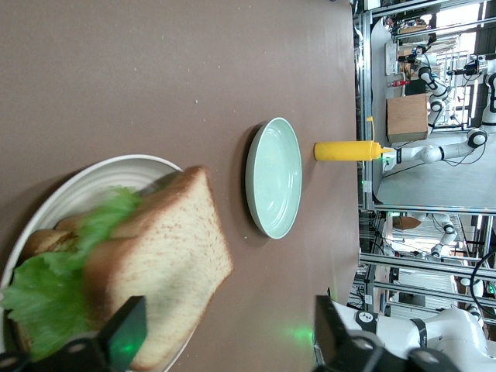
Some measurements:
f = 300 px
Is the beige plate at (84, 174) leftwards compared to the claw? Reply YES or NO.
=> YES.
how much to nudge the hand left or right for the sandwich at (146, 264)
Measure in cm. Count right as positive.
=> -5.7
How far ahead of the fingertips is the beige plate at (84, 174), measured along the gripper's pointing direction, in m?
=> 0.051
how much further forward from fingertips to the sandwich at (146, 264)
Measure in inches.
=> 1.2
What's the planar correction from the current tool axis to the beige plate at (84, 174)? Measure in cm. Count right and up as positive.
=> [-10.6, 6.8]
